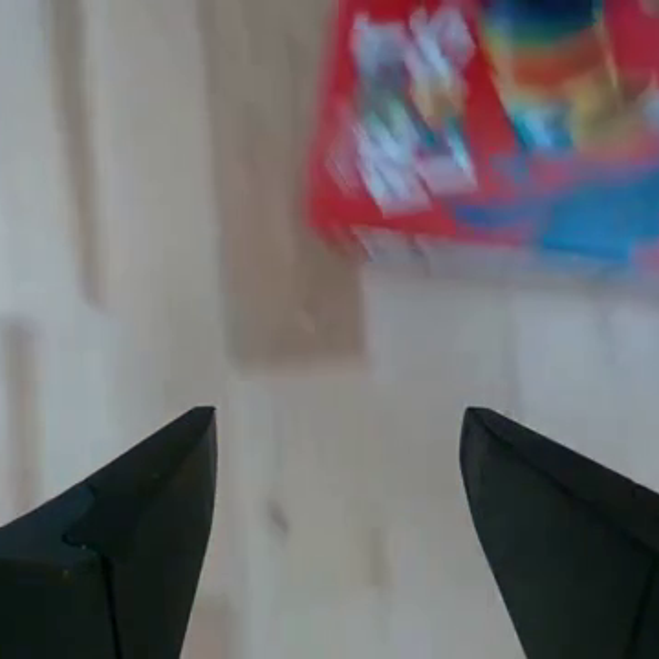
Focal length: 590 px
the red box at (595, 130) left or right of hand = right
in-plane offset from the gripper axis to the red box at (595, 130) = right: 6.0 cm; up: 5.2 cm
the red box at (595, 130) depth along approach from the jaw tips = 4.6 cm
